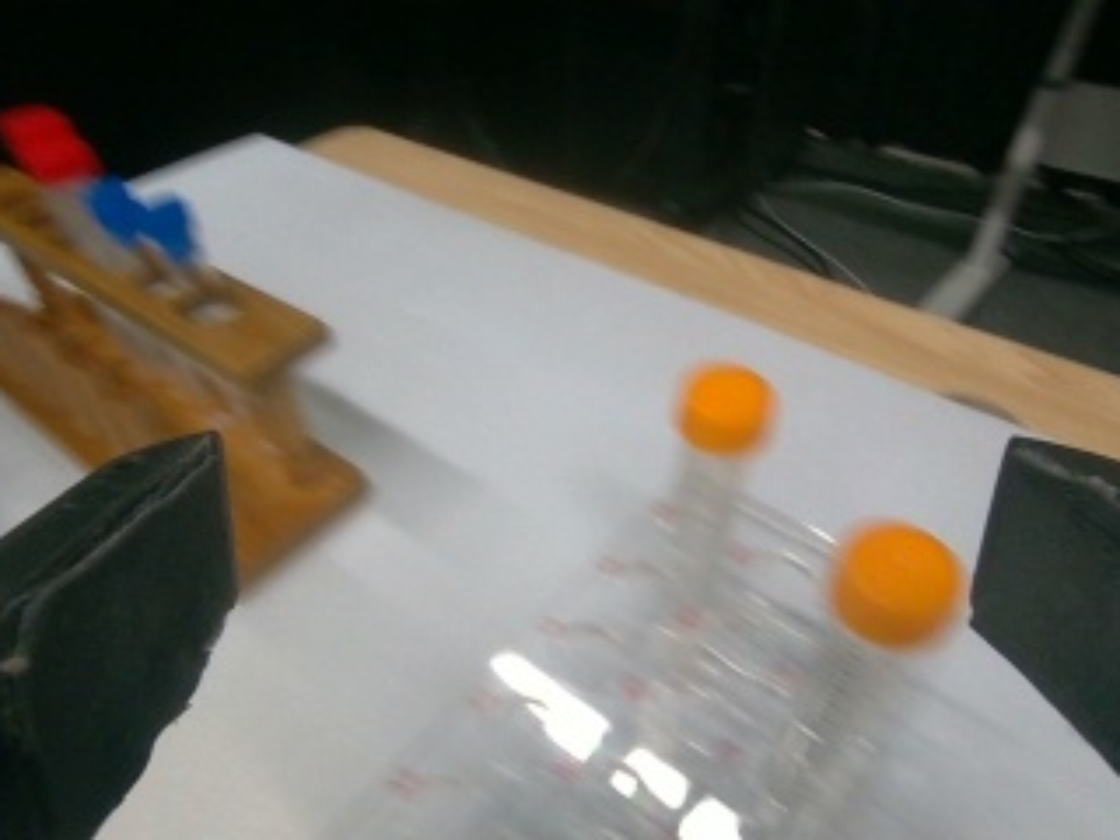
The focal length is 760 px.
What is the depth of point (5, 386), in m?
0.354
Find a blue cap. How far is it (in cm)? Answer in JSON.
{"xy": [120, 211], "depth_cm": 26.2}
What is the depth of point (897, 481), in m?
0.310
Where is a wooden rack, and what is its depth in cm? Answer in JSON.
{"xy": [96, 393], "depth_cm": 27.9}
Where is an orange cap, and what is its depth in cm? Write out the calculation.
Position in the image: (897, 586)
Opposite edges: (864, 638), (927, 533)
Apparent size = √((927 − 864)² + (638 − 533)²) = 122 px
Actual size ≈ 2.2 cm
Depth = focal length × actual size / apparent size = 760 × 2.2 / 122 = 13.7 cm
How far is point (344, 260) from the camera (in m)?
0.464
